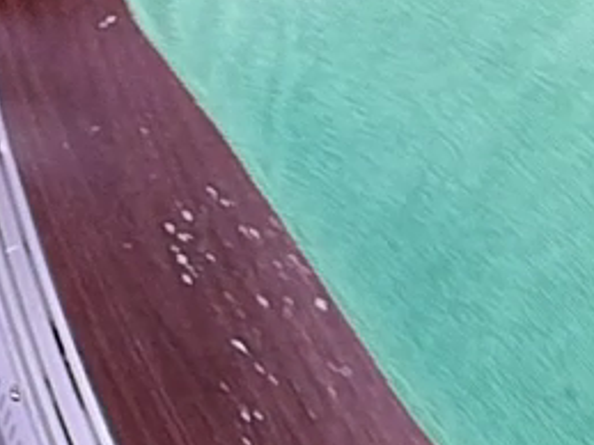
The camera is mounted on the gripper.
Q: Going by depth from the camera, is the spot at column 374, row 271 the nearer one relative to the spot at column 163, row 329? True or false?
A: True.
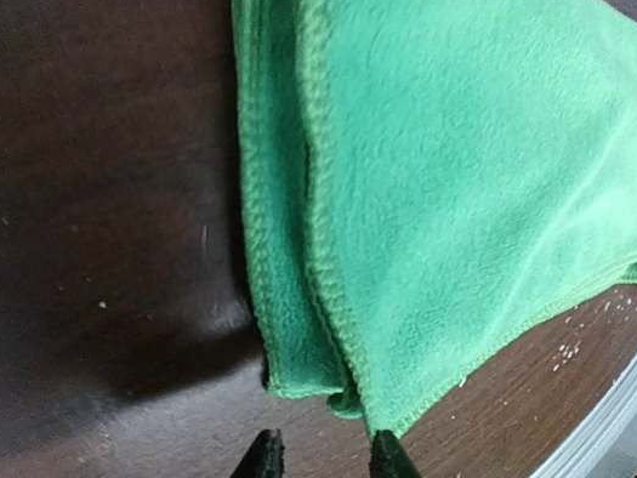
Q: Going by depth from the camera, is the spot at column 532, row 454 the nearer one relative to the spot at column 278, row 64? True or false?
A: False.
